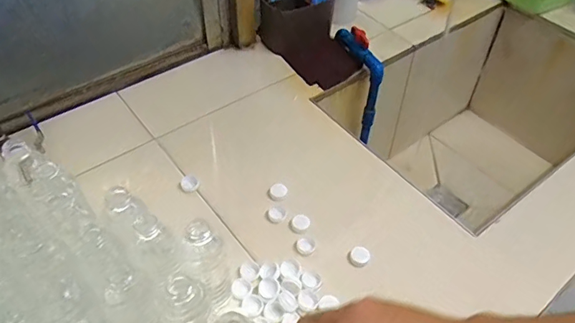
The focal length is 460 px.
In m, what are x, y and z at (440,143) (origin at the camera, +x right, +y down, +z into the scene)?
(0.493, -0.059, 1.486)

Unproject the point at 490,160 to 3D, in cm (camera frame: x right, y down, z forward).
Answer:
(66.3, -0.3, 150.8)

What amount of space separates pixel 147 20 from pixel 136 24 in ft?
0.07

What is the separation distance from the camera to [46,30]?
0.79 metres

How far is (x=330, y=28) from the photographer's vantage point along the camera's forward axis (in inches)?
41.96

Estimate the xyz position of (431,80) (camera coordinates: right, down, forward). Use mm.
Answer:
(476, -268, 1523)

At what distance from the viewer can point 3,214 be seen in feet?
1.66

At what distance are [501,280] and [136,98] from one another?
0.88 metres

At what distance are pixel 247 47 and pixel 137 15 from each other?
25.8 cm

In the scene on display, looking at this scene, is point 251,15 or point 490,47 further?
point 490,47

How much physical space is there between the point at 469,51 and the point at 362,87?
0.65 metres

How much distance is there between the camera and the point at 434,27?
128.7cm

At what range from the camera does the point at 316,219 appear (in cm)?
90.6

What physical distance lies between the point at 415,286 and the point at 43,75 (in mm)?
767

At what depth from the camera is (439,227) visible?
29.68 inches

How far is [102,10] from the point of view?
32.37 inches

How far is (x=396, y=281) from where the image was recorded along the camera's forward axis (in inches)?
32.95

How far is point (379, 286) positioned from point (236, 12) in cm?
62.9

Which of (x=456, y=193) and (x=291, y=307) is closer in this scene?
(x=291, y=307)

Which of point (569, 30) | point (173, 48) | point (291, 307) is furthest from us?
point (569, 30)

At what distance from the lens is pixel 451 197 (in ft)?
4.39

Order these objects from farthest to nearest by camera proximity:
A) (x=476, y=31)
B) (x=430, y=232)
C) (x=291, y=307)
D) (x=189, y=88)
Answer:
(x=476, y=31), (x=189, y=88), (x=430, y=232), (x=291, y=307)

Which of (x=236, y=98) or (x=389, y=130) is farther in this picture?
(x=389, y=130)
